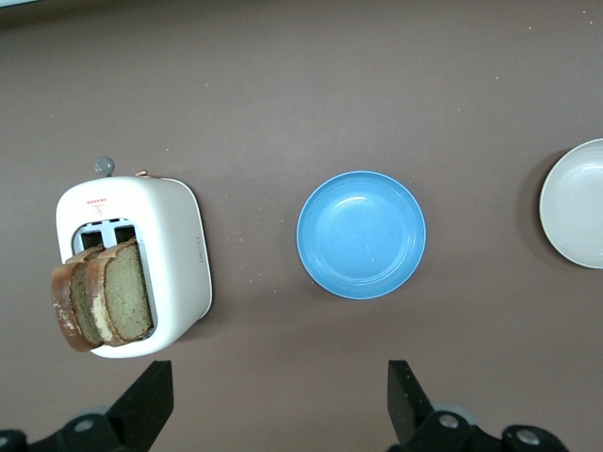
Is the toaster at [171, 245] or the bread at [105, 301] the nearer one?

The bread

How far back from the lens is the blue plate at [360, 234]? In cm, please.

Roughly 58.1cm

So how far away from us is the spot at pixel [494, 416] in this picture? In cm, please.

Roughly 60.5cm

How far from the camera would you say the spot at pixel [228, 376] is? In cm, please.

Roughly 61.3cm

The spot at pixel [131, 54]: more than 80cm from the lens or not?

No

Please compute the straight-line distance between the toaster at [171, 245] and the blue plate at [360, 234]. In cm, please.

Roughly 28.5cm

